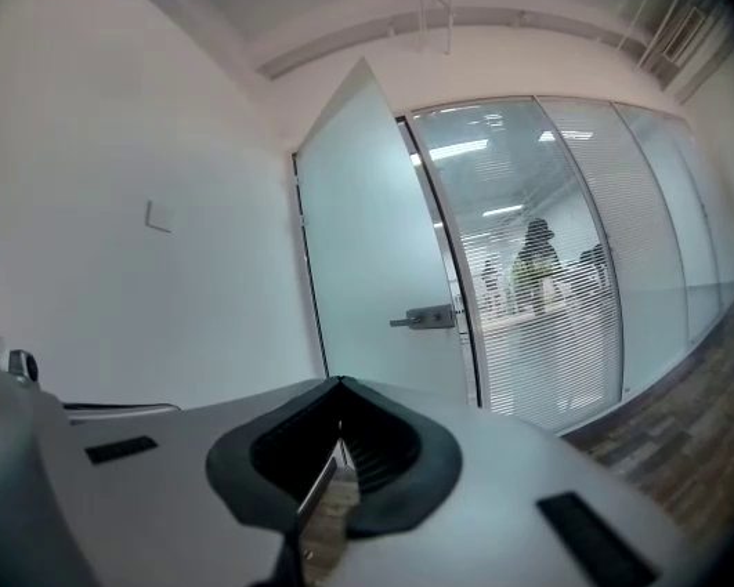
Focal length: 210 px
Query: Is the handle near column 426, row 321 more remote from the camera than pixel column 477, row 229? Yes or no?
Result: No
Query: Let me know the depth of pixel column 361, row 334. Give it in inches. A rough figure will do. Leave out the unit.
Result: 40
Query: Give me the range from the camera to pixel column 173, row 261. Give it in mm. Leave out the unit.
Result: 473
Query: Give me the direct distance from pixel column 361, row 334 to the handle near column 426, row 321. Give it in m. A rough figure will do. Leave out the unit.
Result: 0.39
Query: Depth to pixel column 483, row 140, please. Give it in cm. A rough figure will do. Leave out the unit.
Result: 113
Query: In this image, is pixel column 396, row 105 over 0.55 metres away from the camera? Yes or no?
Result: Yes
